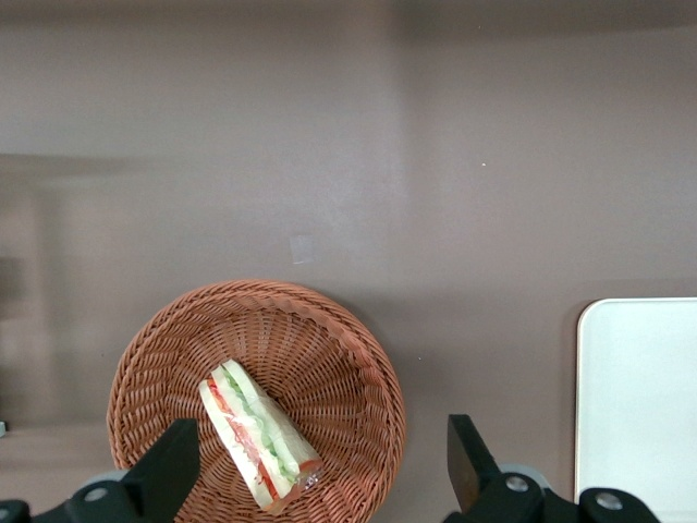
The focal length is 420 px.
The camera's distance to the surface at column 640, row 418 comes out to 471 mm.
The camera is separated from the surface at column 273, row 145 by 462 mm.
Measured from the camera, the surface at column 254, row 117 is 460 mm away.
